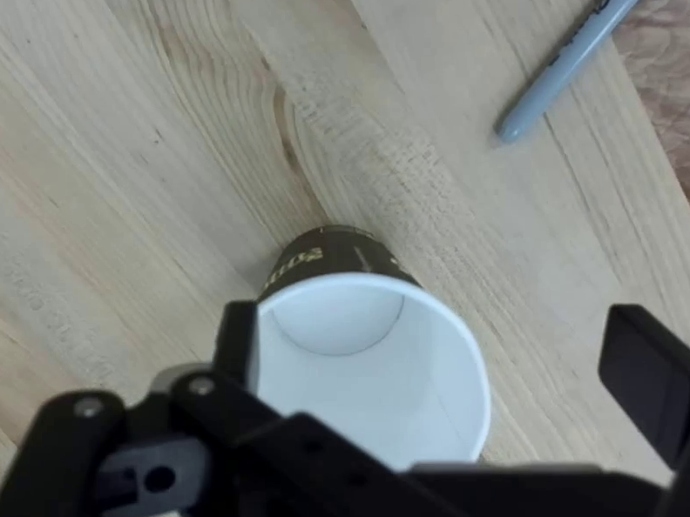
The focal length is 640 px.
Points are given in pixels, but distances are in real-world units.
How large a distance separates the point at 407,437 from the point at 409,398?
1.9 cm

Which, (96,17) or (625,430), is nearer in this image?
(96,17)

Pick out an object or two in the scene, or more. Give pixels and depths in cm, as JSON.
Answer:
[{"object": "cup", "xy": [361, 363], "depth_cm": 29.6}, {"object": "marker", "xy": [579, 50], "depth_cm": 26.5}]

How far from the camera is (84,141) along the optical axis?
27.3 cm

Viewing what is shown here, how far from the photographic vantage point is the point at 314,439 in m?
0.093

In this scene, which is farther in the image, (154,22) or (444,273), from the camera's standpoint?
(444,273)

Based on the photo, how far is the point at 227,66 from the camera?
0.879ft

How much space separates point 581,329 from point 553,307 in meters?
0.019

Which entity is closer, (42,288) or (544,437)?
(42,288)

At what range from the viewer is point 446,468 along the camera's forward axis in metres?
0.099

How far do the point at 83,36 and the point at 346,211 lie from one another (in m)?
0.133

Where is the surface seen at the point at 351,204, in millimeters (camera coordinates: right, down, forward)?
(3, -24, 290)

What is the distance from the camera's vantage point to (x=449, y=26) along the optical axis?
0.269 m

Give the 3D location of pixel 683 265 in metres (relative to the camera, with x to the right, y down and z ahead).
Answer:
(0.159, 0.004, 0.309)

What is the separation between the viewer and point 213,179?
11.11 inches

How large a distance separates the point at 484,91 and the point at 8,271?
230 mm

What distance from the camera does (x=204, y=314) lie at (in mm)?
302

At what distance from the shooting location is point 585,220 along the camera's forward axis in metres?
0.299
